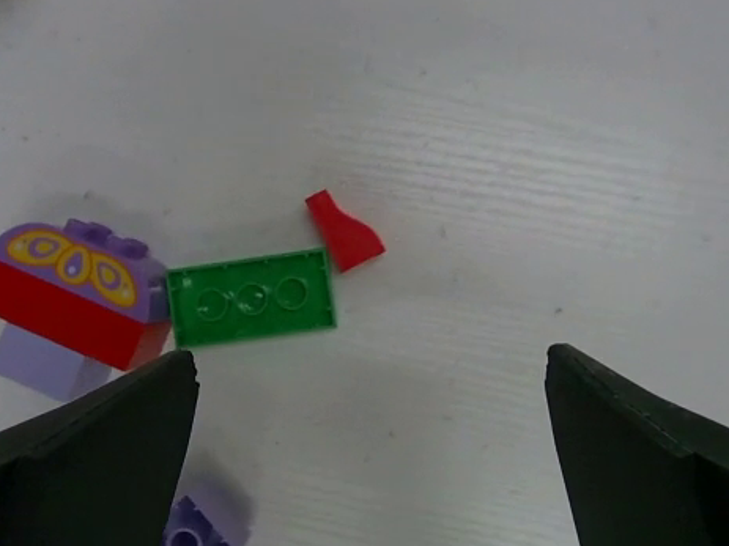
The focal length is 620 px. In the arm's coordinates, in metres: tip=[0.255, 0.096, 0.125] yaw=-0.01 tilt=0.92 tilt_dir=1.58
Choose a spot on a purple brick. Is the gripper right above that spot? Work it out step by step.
Purple brick: pixel (37, 362)
Going straight down, the gripper lands at: (385, 338)
Offset right in the image ≈ -0.124 m
Offset up in the image ≈ -0.006 m
Image right, in the arm's axes = (cos(yaw), sin(yaw)) = (cos(-0.01), sin(-0.01)) = (1.000, -0.010)
Image up, in the arm's axes = (-sin(yaw), cos(yaw)) = (0.010, 1.000)
Move = offset right · image right + offset up · image up = -0.124 · (1.000, -0.010) + (-0.006) · (0.010, 1.000) = (-0.124, -0.005) m
Goal = tip + move = (0.255, 0.096) + (-0.124, -0.005) = (0.131, 0.091) m
Distance to move = √((-0.124)² + (-0.005)²) = 0.124 m
Lined up (within 0.02 m)? 0.124 ≥ 0.02, so no
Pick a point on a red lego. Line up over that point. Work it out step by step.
Red lego: pixel (351, 243)
Going straight down, the gripper lands at: (385, 338)
Offset right in the image ≈ -0.011 m
Offset up in the image ≈ 0.037 m
Image right, in the arm's axes = (cos(yaw), sin(yaw)) = (cos(-0.01), sin(-0.01)) = (1.000, -0.010)
Image up, in the arm's axes = (-sin(yaw), cos(yaw)) = (0.010, 1.000)
Move = offset right · image right + offset up · image up = -0.011 · (1.000, -0.010) + 0.037 · (0.010, 1.000) = (-0.011, 0.037) m
Goal = tip + move = (0.255, 0.096) + (-0.011, 0.037) = (0.244, 0.133) m
Distance to move = √((-0.011)² + 0.037²) = 0.039 m
Lined up to begin with (within 0.02 m)? 0.039 ≥ 0.02, so no
